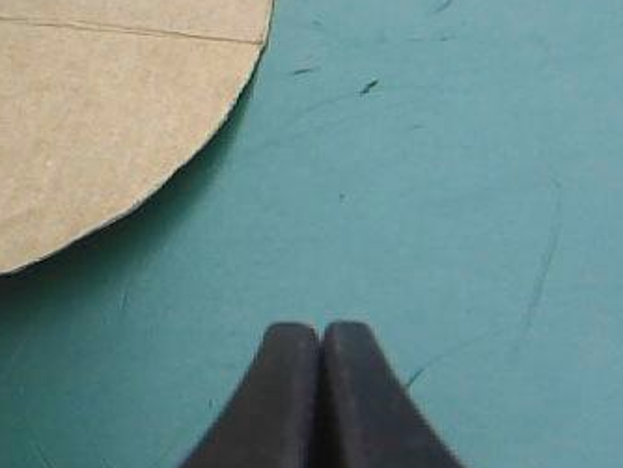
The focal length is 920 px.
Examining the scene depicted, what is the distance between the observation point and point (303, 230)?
19.7cm

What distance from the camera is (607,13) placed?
204 millimetres

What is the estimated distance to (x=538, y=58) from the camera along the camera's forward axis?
0.204 metres

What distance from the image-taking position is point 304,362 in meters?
0.106

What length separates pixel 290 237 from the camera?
0.197 m

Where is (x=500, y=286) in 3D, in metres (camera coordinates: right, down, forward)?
(0.038, 0.010, 0.186)

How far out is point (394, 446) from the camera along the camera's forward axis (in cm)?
9.0

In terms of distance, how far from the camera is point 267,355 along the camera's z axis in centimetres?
10.8

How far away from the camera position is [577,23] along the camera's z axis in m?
0.205

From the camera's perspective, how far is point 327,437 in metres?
0.100
